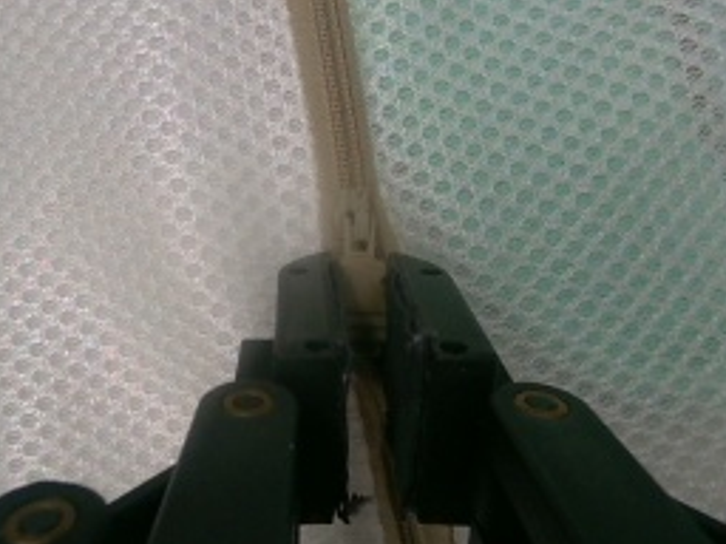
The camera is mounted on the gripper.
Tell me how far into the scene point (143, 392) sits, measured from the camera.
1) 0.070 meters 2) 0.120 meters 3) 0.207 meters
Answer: 2
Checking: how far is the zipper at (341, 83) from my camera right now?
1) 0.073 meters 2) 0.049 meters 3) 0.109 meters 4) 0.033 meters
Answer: 3
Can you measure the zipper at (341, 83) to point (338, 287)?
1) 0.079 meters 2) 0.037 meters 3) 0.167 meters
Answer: 2
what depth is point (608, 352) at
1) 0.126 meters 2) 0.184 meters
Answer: 1
